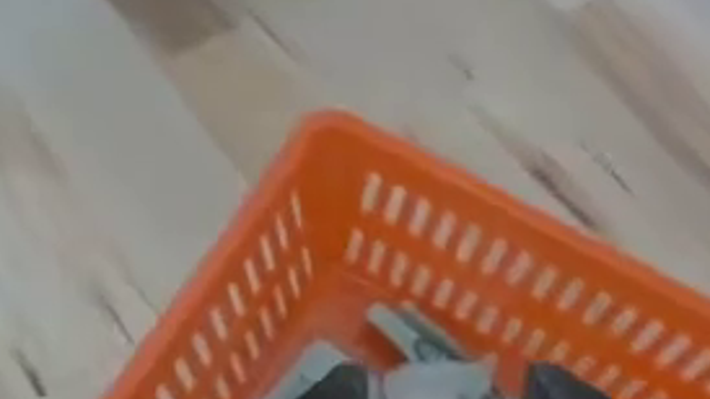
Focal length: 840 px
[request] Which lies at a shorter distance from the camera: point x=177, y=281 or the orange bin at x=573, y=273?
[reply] The orange bin at x=573, y=273.
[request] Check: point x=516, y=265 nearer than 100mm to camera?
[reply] No.
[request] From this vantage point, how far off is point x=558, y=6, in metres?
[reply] Approximately 0.309m.
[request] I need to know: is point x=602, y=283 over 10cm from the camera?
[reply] Yes.
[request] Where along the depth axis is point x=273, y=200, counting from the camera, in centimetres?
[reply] Approximately 19.5cm.
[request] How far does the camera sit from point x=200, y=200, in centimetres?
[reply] Approximately 25.6cm.
